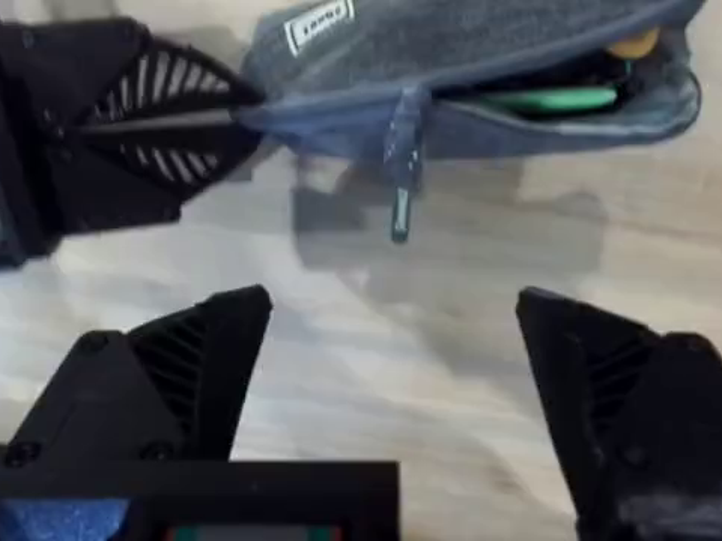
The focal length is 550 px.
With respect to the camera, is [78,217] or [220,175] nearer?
[78,217]

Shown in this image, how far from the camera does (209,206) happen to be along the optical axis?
1.160ft

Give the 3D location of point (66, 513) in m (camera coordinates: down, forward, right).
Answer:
(0.041, 0.097, -0.050)

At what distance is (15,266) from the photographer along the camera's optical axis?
233 mm

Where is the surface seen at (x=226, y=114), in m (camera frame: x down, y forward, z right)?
(-0.074, 0.264, -0.064)

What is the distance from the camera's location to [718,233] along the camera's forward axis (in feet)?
1.073

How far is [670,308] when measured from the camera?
34.5 cm

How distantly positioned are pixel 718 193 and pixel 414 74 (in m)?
0.215

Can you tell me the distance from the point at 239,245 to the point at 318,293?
0.194 ft

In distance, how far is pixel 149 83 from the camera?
24.4 cm

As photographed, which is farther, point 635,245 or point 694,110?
point 635,245

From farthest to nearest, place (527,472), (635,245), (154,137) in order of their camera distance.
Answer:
(527,472) → (635,245) → (154,137)

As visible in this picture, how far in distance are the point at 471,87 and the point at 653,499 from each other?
0.190m

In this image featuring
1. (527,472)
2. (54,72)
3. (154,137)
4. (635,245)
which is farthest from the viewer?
(527,472)

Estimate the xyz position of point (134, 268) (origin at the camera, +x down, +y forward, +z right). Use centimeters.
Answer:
(-0.2, 37.2, -14.9)

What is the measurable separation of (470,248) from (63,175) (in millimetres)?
223

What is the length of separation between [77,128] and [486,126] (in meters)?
0.172

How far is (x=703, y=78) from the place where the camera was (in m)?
0.301

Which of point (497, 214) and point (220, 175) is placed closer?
point (220, 175)

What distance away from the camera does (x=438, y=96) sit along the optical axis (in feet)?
0.774

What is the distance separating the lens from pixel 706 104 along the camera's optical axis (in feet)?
1.001

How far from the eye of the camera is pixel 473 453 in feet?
1.287

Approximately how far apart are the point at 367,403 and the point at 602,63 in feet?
0.847
